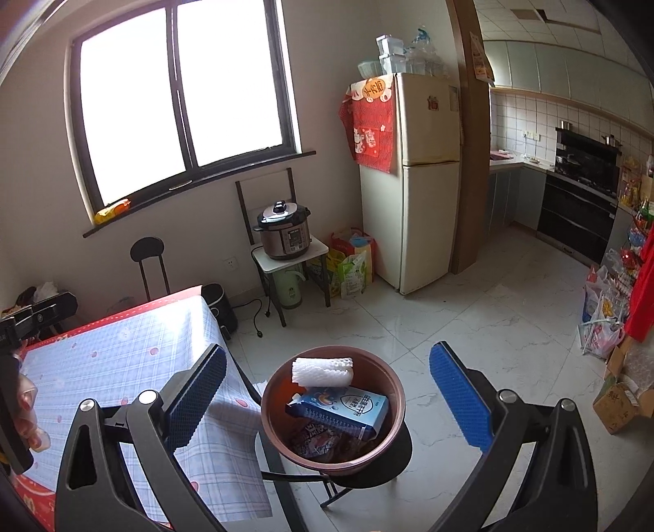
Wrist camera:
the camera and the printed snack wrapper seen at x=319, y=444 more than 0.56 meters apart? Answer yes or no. no
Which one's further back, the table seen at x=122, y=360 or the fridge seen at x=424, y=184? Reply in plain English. Between the table seen at x=122, y=360 and the fridge seen at x=424, y=184, the more distant from the lens is the fridge.
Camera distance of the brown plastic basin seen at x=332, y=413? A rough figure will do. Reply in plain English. From where the picture was taken, the brown plastic basin seen at x=332, y=413 is about 0.4 meters away.
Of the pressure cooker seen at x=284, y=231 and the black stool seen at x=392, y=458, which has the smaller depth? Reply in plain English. In the depth comparison of the pressure cooker seen at x=284, y=231 and the black stool seen at x=392, y=458, the closer one is the black stool.
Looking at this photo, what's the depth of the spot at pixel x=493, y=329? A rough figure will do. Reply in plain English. Seen from the camera, the spot at pixel x=493, y=329 lies at a depth of 1.3 meters.
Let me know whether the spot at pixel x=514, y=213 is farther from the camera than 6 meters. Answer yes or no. no
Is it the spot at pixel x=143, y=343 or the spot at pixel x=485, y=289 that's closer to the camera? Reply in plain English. Comparing how far the spot at pixel x=143, y=343 and the spot at pixel x=485, y=289 are from the camera, the nearer is the spot at pixel x=143, y=343.
